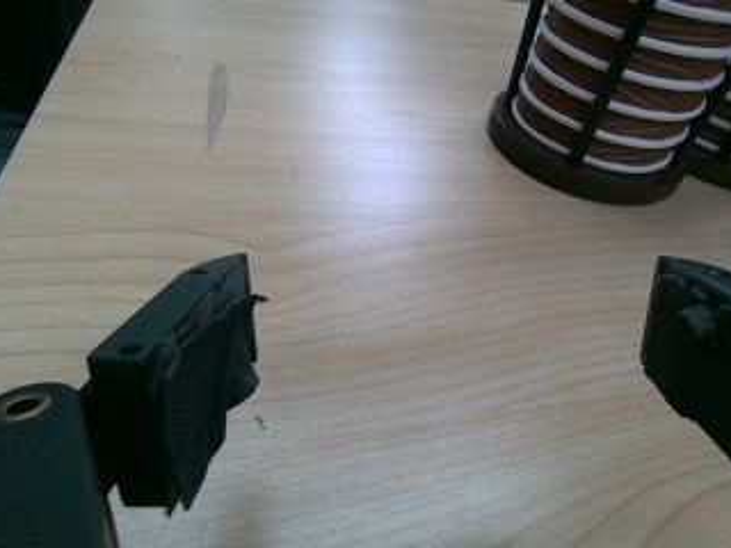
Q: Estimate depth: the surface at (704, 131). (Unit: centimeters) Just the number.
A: 26.0
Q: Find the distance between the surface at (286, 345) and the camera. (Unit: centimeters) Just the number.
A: 15.2
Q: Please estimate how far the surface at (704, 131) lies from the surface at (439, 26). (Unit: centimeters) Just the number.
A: 22.0
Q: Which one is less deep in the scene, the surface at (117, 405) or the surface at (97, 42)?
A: surface at (117, 405)
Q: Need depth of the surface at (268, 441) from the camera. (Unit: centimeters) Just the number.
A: 13.0
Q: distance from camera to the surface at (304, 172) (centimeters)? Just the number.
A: 21.9
